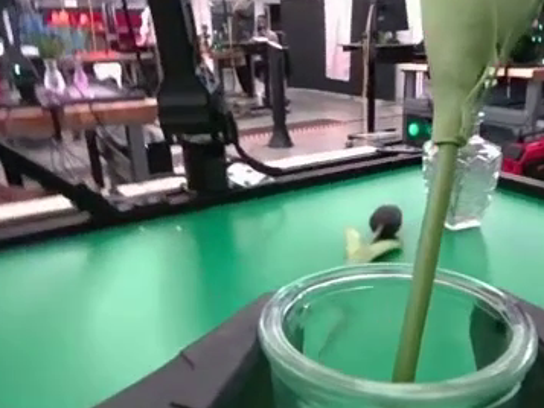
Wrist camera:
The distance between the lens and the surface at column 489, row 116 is 141.1 in.
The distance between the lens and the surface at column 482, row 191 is 21.6 in.
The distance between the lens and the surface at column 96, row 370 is 15.2 in.
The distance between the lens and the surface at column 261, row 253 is 22.1 in.
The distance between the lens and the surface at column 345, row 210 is 26.5 in.
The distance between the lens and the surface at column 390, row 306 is 4.4 in.
